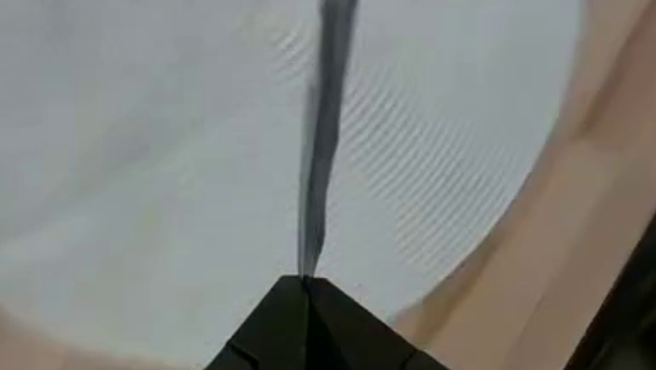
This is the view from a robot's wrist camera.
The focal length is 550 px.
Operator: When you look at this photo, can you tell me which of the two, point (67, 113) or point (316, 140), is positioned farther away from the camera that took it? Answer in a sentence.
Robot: Of point (67, 113) and point (316, 140), the one sitting further away is point (316, 140).
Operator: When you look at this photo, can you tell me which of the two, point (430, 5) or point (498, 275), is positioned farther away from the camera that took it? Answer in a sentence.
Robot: Of point (430, 5) and point (498, 275), the one sitting further away is point (498, 275).
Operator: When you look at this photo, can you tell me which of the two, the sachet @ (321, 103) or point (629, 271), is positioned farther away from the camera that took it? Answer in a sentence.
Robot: Of the sachet @ (321, 103) and point (629, 271), the one sitting further away is point (629, 271).
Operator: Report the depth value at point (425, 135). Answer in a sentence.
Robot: From the lens, point (425, 135) is about 12.1 inches away.
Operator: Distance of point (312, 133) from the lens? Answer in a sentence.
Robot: Point (312, 133) lies at roughly 11.1 inches from the camera.
